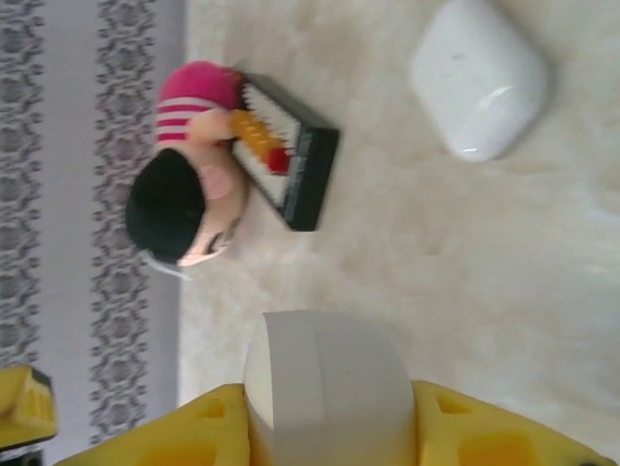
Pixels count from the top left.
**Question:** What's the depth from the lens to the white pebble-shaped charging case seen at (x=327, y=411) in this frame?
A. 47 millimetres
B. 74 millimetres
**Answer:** B. 74 millimetres

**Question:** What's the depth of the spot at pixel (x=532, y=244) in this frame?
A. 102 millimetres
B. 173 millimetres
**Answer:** B. 173 millimetres

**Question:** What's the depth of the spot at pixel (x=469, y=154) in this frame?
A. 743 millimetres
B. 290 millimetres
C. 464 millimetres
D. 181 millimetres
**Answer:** D. 181 millimetres

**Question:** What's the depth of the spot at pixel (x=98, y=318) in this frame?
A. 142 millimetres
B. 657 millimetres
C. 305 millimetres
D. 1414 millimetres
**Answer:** B. 657 millimetres

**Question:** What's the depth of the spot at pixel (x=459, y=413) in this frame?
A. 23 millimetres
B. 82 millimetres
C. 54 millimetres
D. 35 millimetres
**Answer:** B. 82 millimetres

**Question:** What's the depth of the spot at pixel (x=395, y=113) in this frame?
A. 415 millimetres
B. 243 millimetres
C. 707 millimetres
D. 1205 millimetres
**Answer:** B. 243 millimetres

